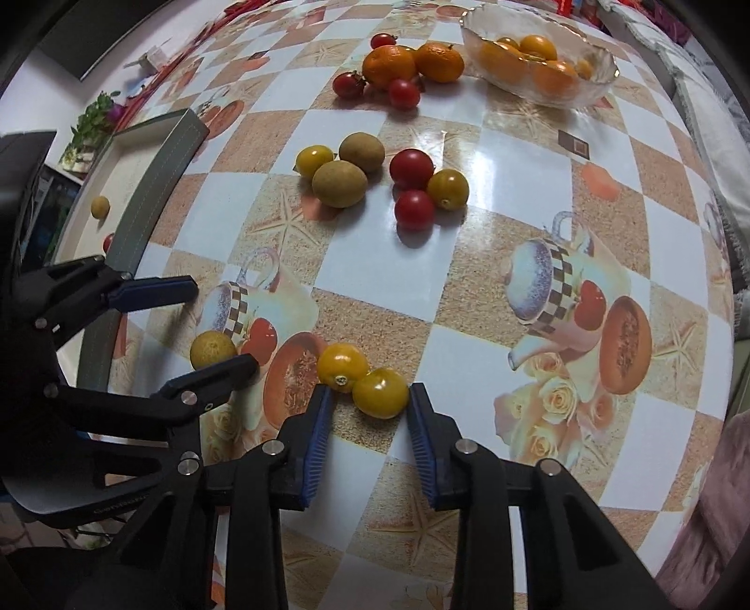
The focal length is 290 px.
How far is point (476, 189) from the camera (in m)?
0.14
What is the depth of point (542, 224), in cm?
12.7
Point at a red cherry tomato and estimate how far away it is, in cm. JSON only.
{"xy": [412, 168], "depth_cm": 12.7}
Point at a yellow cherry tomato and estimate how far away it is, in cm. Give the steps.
Location: (342, 365)
Edge pixels: (325, 384), (358, 348)
Span in the image = √((358 − 325)² + (384 − 348)²) = 49 px
Physical span ≈ 2.0 cm
Depth = focal length × physical span ÷ span in the image = 290 × 2.0 ÷ 49 = 11.8 cm
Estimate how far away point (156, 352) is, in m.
0.16
